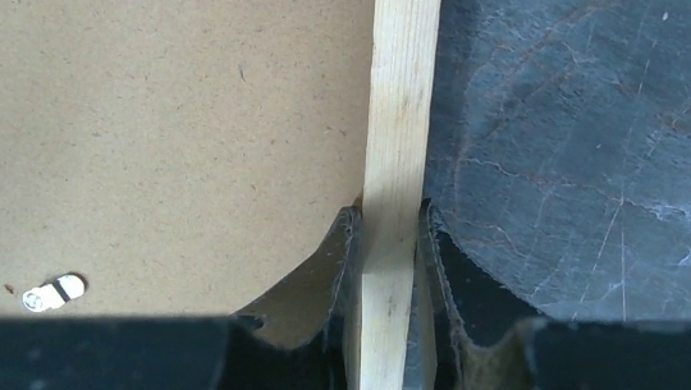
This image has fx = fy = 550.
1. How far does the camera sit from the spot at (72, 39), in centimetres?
15
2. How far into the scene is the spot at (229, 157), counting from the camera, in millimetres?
155
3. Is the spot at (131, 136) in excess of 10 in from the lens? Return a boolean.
false
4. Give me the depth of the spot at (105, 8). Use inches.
6
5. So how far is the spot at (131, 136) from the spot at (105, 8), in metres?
0.03
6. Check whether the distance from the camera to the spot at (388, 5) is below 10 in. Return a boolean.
true
